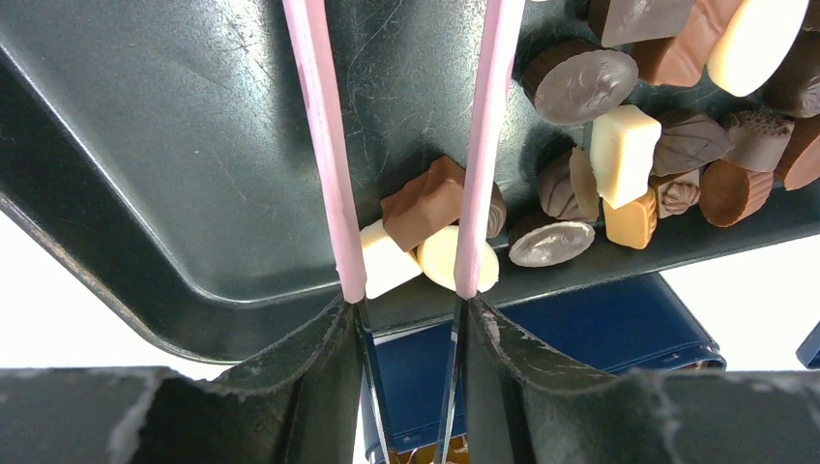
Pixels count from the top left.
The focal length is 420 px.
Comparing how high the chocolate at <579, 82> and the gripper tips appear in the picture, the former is higher.
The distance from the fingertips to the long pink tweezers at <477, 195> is 59 mm.
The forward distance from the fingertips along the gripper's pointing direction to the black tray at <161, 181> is 28 mm.
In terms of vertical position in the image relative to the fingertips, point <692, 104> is further up.
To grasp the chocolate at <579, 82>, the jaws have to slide right.
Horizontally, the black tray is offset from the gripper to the left.
